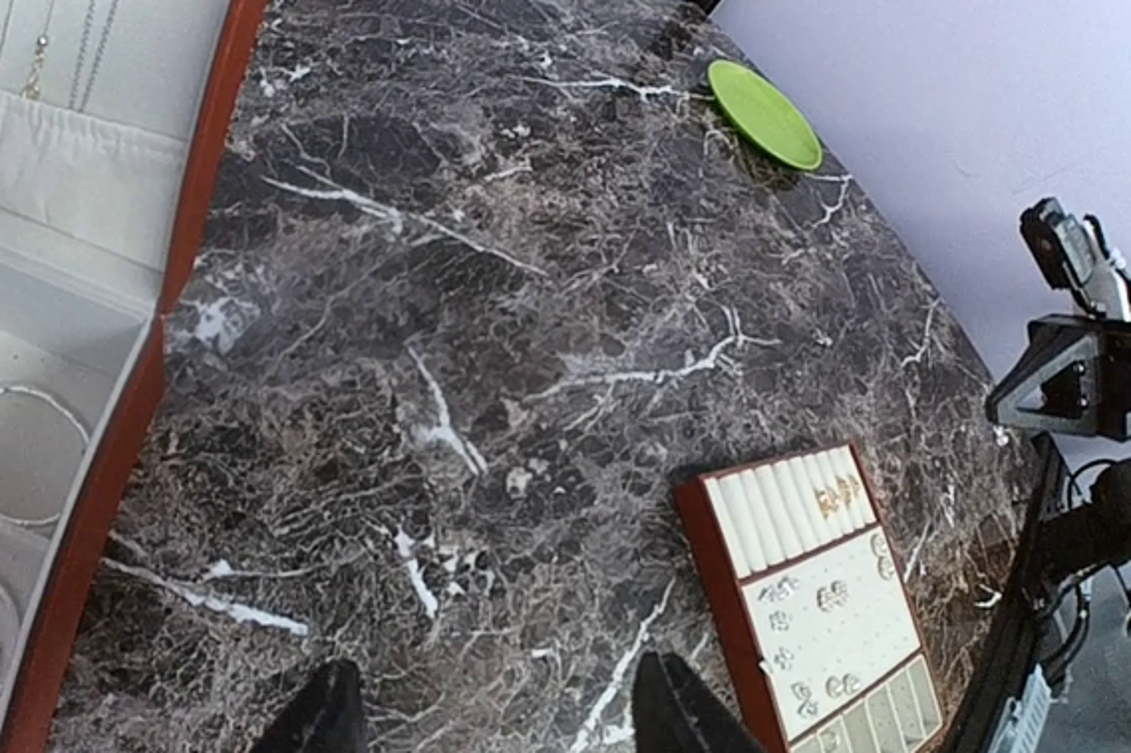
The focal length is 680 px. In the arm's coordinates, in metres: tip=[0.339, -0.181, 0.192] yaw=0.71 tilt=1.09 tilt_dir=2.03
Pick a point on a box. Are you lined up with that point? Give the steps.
Box: at (68, 2)
Going straight down, the gripper lands at: (303, 719)
Offset right in the picture: about -0.130 m
Offset up in the picture: about 0.170 m
Picture right, in the arm's axes = (cos(yaw), sin(yaw)) = (cos(0.71), sin(0.71)) = (0.758, 0.652)
Picture up, in the arm's axes = (-sin(yaw), cos(yaw)) = (-0.652, 0.758)
Move = offset right * picture right + offset up * picture up = -0.130 * (0.758, 0.652) + 0.170 * (-0.652, 0.758) = (-0.209, 0.044) m
New position = tip + move = (0.339, -0.181) + (-0.209, 0.044) = (0.130, -0.137) m
Distance to move = sqrt((-0.209)^2 + 0.044^2) = 0.214 m
Lined up (within 0.02 m)? 0.214 >= 0.02, so no
